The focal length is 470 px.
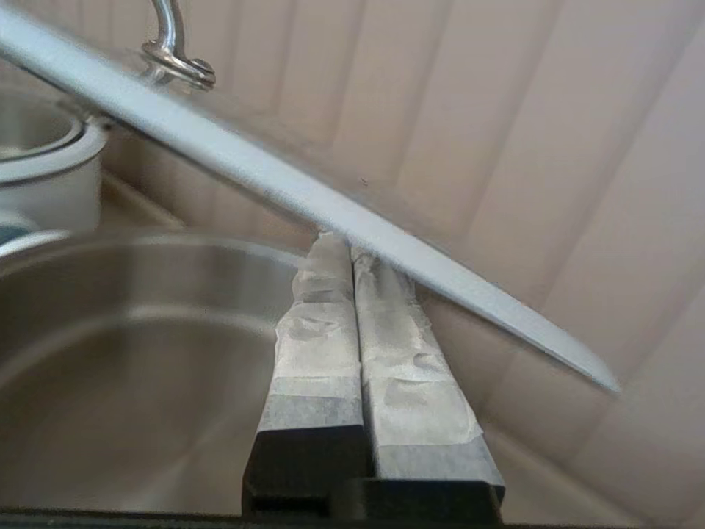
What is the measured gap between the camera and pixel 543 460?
0.39m

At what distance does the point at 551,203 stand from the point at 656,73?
9.6 centimetres

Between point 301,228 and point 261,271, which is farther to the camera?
point 301,228

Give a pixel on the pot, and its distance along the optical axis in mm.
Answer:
[61, 353], 326 mm

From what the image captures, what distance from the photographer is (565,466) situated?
15.28 inches

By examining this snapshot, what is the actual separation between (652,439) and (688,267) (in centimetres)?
12.7

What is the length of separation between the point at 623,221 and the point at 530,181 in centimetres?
6.5

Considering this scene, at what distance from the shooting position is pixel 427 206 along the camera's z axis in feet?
1.31

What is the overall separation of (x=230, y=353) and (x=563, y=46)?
12.96 inches

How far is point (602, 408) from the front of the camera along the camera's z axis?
36.1 centimetres

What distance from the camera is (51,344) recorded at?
32.3 centimetres

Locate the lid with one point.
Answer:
(251, 165)

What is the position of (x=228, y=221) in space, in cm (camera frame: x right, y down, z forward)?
(-14.8, -5.0, 54.4)

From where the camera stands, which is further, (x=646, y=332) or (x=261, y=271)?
(x=261, y=271)

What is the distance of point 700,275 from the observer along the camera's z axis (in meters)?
0.30

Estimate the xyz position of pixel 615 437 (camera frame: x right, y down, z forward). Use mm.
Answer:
(192, 127, 360)

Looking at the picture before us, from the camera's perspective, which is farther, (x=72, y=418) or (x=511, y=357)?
(x=511, y=357)

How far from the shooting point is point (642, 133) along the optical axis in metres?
0.30

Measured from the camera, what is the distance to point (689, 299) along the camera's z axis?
0.31m
